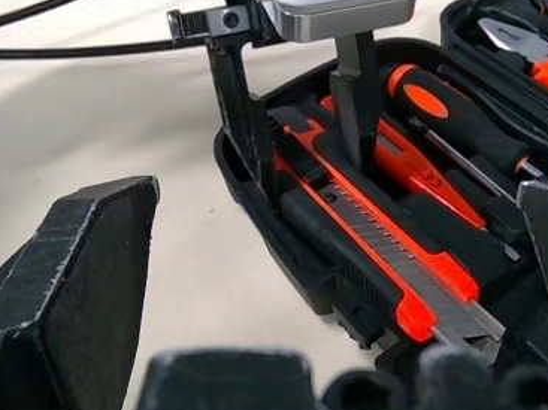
the depth at the point at (x=47, y=142)? [inches] Answer in a sentence.
Answer: Looking through the camera, the point at (x=47, y=142) is about 12.6 inches away.
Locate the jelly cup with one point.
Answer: I'd need a view that shows the jelly cup, and this one doesn't.
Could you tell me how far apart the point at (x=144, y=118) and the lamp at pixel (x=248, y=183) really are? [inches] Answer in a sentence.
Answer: I can't tell, because I don't see any lamp.
At which pixel can you see the orange-and-black screwdriver, and how far away, in inches?
Answer: (x=435, y=109), 11.0 inches
What's nearer the camera in this picture, the point at (x=509, y=52) or the point at (x=362, y=2)? Answer in a sentence.
Answer: Measured from the camera, the closer of the point at (x=509, y=52) and the point at (x=362, y=2) is the point at (x=362, y=2).
